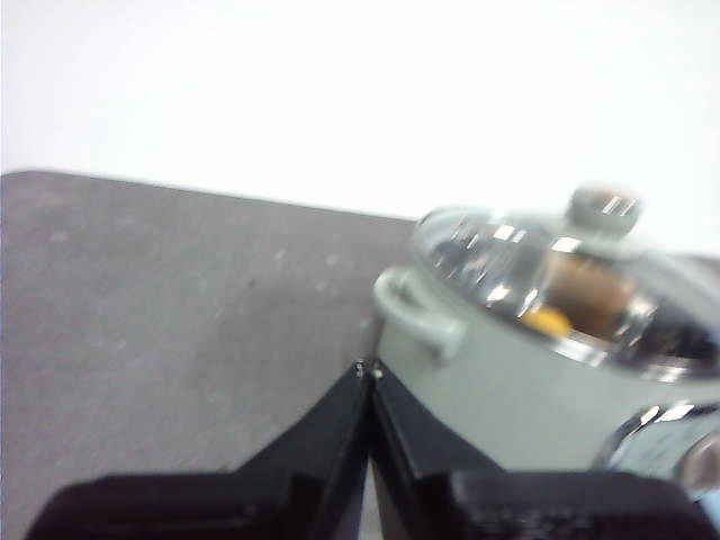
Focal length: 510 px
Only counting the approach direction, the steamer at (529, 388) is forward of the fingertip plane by 12.7 centimeters.
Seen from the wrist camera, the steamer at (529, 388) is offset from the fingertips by 8.9 centimeters to the right.
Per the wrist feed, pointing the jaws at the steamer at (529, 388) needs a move down.
